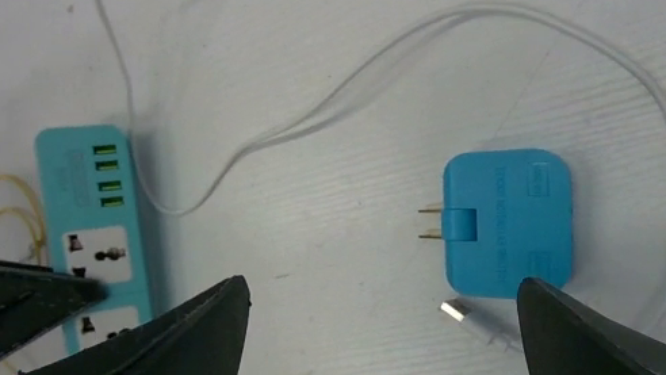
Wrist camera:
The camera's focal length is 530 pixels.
Q: If I drag the plug straight toward the strip, which way does it move in the image, right or left?
A: left
Q: If this image were projected onto a thin translucent screen, which side of the strip would the plug seem to be on, left or right, to someone standing behind the screen?
A: left
